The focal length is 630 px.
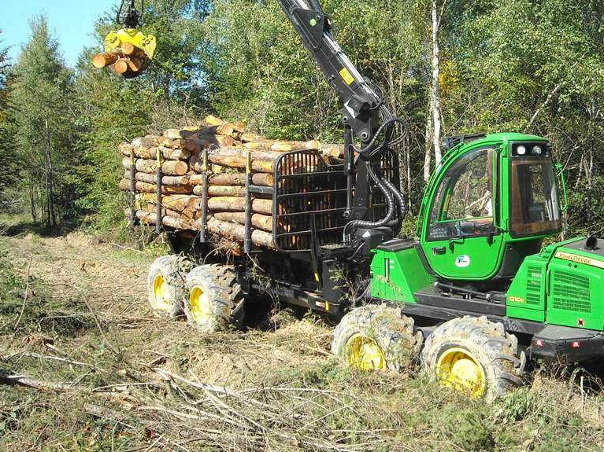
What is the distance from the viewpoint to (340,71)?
7753mm

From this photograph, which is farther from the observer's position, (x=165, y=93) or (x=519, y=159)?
(x=165, y=93)

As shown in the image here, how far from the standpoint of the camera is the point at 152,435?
507cm

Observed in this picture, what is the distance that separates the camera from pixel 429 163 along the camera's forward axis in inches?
629

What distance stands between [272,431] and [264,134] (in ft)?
43.0

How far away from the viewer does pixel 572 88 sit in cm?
1208

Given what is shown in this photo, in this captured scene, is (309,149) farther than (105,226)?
No

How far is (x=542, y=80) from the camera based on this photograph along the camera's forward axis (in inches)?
536

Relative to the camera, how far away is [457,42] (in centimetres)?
1762

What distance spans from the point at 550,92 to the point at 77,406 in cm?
1181

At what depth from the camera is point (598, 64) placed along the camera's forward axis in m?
11.3

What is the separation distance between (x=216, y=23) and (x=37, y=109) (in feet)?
28.8

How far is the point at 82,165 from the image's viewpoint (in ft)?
77.6

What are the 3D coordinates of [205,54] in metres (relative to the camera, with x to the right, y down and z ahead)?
(-3.94, -7.07, 25.93)

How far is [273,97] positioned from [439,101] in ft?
14.9

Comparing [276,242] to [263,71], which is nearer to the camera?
[276,242]

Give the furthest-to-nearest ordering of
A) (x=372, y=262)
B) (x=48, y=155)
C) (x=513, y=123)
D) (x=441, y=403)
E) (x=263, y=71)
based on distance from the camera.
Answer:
(x=48, y=155) > (x=263, y=71) > (x=513, y=123) > (x=372, y=262) > (x=441, y=403)

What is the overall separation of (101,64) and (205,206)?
2.36 meters

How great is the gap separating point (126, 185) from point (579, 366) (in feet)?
24.4

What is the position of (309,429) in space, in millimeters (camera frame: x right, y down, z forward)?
(58, 1575, 4943)

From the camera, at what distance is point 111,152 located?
19.0 meters

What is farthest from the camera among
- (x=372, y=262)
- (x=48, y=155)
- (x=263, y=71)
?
(x=48, y=155)

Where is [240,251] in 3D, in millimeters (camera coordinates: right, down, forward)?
(-801, 338, 8346)
